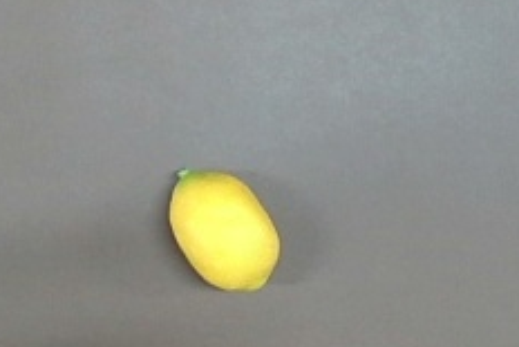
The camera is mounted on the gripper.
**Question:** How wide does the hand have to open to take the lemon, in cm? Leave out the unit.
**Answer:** 6.9

